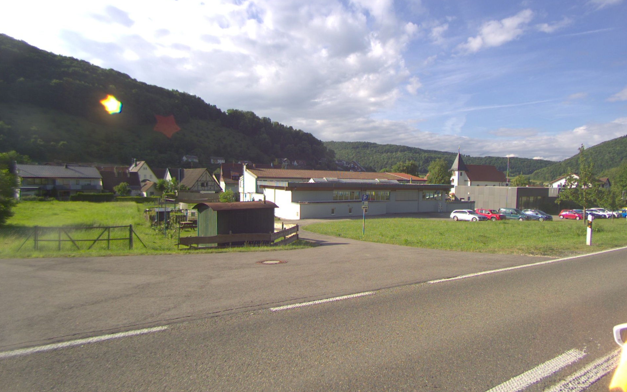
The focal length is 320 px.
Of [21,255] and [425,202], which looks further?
[425,202]

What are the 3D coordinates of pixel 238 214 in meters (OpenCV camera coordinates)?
(-3.42, 0.82, 14.90)

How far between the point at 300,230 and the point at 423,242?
36.0 ft

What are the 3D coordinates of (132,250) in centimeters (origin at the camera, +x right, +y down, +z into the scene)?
(-592, 172, 1063)

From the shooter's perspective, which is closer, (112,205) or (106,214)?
(106,214)

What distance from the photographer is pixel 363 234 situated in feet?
63.9

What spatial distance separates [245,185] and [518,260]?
205 ft

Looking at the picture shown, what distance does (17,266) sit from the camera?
7843 mm

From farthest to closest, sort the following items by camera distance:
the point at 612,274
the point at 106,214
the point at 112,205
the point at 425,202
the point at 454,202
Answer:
the point at 454,202
the point at 425,202
the point at 112,205
the point at 106,214
the point at 612,274

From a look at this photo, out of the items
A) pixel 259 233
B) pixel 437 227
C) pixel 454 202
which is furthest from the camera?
pixel 454 202

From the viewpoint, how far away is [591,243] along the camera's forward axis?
11.5 meters

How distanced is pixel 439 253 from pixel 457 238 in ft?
24.6

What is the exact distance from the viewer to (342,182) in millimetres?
48698

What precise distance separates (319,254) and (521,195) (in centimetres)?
7151

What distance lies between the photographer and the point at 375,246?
12.1 m

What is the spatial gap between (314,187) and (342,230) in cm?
2524

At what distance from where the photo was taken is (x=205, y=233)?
45.4 ft

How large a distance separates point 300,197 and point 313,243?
33.2 metres

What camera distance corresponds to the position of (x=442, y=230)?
850 inches

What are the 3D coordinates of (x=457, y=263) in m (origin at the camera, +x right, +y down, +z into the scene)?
(3.39, 1.52, 7.58)

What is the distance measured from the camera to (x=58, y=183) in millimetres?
74311

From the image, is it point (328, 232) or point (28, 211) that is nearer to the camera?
point (328, 232)

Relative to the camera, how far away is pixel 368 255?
9309 mm
